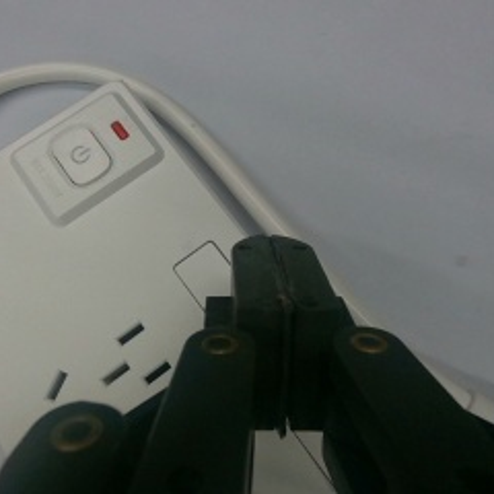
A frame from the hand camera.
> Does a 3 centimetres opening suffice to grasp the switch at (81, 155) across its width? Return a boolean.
True
